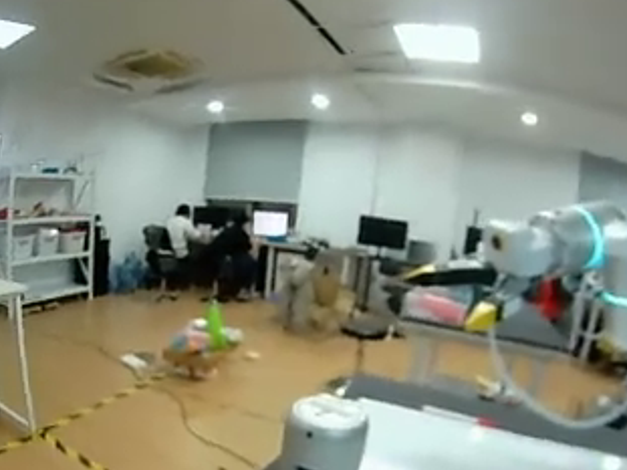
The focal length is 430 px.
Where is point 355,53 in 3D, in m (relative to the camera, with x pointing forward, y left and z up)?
(3.577, -0.378, 1.646)

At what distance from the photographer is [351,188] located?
522.3cm

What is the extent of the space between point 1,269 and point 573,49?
17.903 ft

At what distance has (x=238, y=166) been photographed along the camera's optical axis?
582.2cm

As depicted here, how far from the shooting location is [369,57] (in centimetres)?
363.2

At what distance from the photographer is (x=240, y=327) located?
3864 mm

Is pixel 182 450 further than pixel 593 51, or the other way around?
pixel 593 51

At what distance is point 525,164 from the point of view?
453.1 cm

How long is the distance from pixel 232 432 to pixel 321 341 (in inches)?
70.86

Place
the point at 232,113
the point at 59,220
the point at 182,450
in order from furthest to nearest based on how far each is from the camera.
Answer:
1. the point at 232,113
2. the point at 59,220
3. the point at 182,450

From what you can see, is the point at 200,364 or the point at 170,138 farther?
the point at 170,138

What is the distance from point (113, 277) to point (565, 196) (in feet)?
18.116

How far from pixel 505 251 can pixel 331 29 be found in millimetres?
3115

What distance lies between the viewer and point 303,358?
318.9 cm

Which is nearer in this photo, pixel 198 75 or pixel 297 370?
pixel 297 370

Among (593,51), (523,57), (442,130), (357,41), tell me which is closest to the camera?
(593,51)

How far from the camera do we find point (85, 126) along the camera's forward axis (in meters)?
4.530

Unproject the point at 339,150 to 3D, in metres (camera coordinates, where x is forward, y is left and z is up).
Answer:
(5.299, -0.327, 1.074)

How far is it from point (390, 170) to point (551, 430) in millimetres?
4583

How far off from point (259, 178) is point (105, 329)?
299.9 centimetres

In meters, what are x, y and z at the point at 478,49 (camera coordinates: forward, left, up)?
(3.025, -1.290, 1.551)

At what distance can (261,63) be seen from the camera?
3.965m

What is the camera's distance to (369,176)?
5148mm
